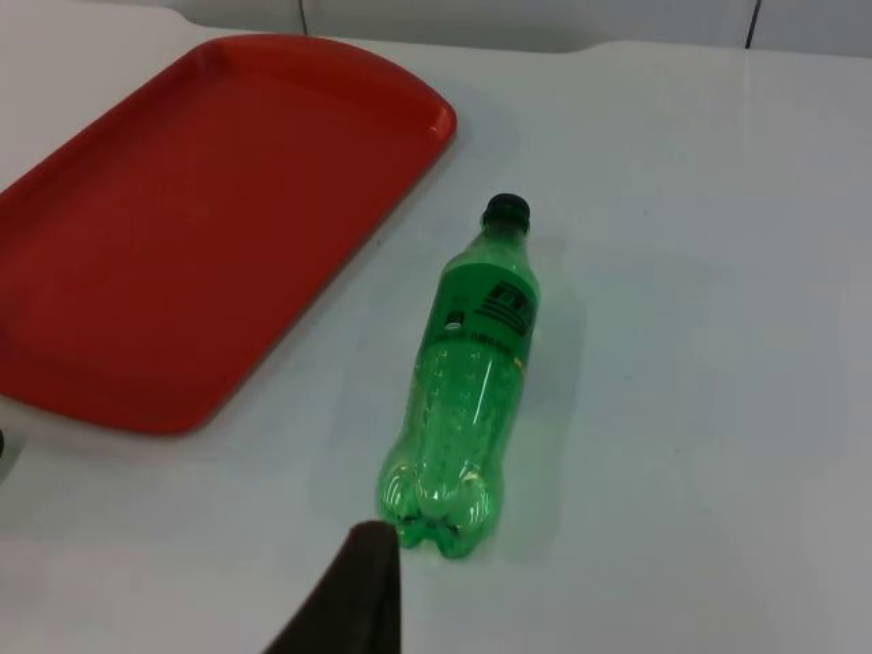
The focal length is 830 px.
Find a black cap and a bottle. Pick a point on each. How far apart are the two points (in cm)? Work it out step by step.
Black cap: pixel (507, 207), depth ≈ 53.0 cm
Bottle: pixel (440, 480), depth ≈ 40.0 cm
Difference across the image ≈ 16.0 cm
Depth difference = 53.0 - 40.0 = 13.0 cm
Total distance = √(difference across the image² + depth difference²) = √(16.0² + 13.0²) = 20.6 cm
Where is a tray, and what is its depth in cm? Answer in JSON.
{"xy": [173, 237], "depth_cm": 58.2}
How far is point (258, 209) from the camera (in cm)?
59.9
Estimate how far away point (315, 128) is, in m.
0.659
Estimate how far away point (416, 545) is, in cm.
42.6
